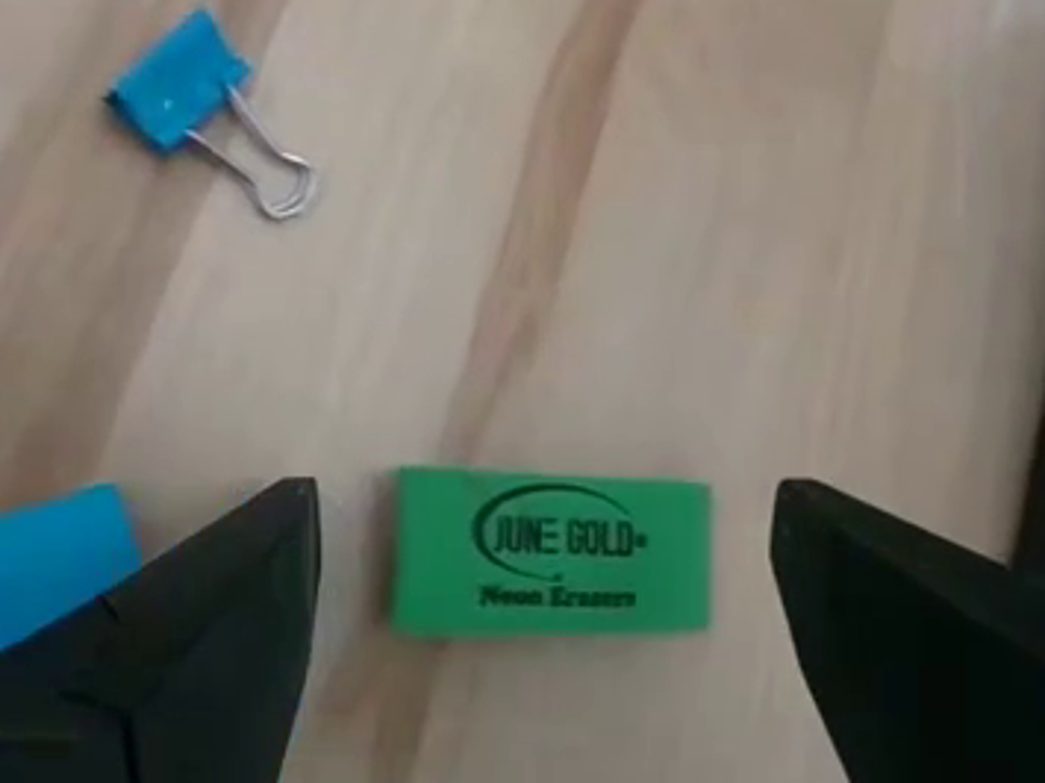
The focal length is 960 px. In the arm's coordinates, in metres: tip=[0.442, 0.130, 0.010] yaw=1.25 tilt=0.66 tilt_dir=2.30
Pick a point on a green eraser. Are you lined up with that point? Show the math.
Green eraser: pixel (554, 554)
Spot straight below the gripper: (519, 516)
Offset right in the picture ≈ 0.005 m
Offset up in the picture ≈ -0.005 m
Picture right, in the arm's axes = (cos(yaw), sin(yaw)) = (cos(1.25), sin(1.25)) = (0.315, 0.949)
Picture up, in the arm's axes = (-sin(yaw), cos(yaw)) = (-0.949, 0.315)
Move = offset right · picture right + offset up · picture up = 0.005 · (0.315, 0.949) + (-0.005) · (-0.949, 0.315) = (0.006, 0.003) m
Goal = tip + move = (0.442, 0.130) + (0.006, 0.003) = (0.448, 0.133) m
Distance to move = √(0.006² + 0.003²) = 0.007 m
Lined up (within 0.02 m)? 0.007 < 0.02, so yes
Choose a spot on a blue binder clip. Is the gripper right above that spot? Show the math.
Blue binder clip: pixel (207, 101)
Spot straight below the gripper: (519, 516)
Offset right in the picture ≈ -0.039 m
Offset up in the picture ≈ 0.048 m
Picture right, in the arm's axes = (cos(yaw), sin(yaw)) = (cos(1.25), sin(1.25)) = (0.315, 0.949)
Picture up, in the arm's axes = (-sin(yaw), cos(yaw)) = (-0.949, 0.315)
Move = offset right · picture right + offset up · picture up = -0.039 · (0.315, 0.949) + 0.048 · (-0.949, 0.315) = (-0.058, -0.022) m
Goal = tip + move = (0.442, 0.130) + (-0.058, -0.022) = (0.384, 0.108) m
Distance to move = √((-0.058)² + (-0.022)²) = 0.062 m
Lined up (within 0.02 m)? 0.062 ≥ 0.02, so no
